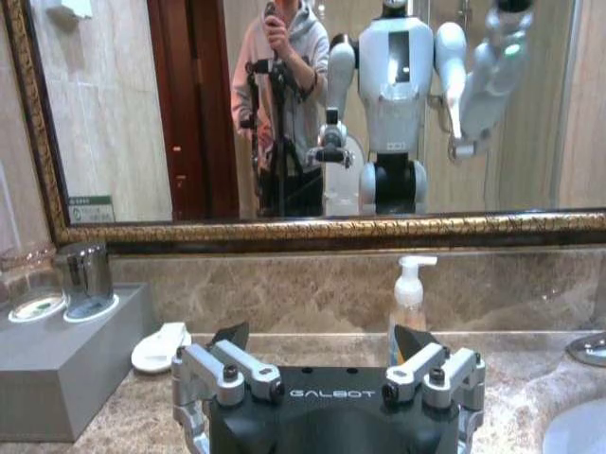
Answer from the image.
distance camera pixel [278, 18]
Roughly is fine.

107 centimetres.

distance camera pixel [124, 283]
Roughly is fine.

45 centimetres.

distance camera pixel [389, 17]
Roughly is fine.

84 centimetres.

